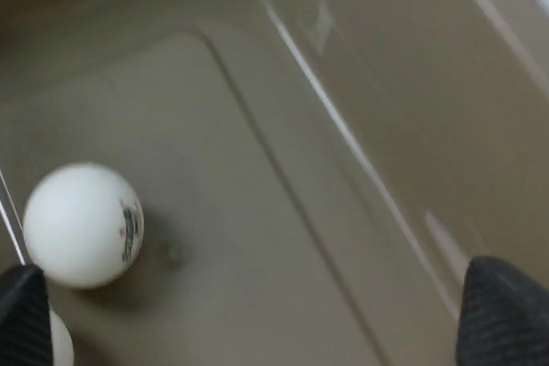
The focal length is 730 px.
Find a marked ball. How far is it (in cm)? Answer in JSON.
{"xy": [83, 224], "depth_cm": 23.1}
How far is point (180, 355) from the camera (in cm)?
24.9
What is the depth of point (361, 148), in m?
0.290
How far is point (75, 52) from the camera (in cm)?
30.3
